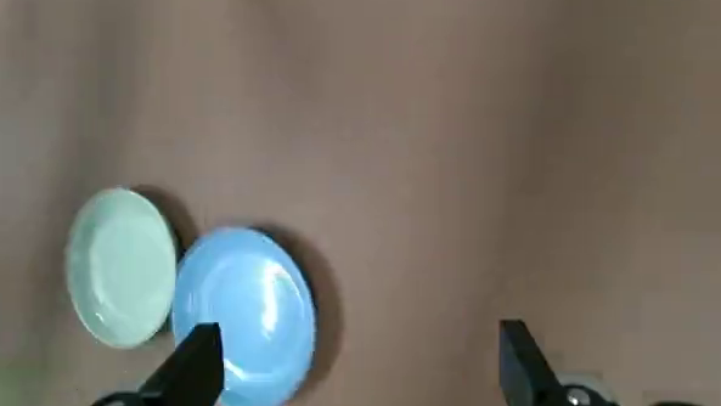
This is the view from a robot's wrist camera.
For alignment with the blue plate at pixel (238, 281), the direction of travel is left.
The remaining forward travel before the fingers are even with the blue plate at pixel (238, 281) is 37.1 cm.
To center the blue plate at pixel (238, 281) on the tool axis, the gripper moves 16.7 cm left and 13.0 cm down.
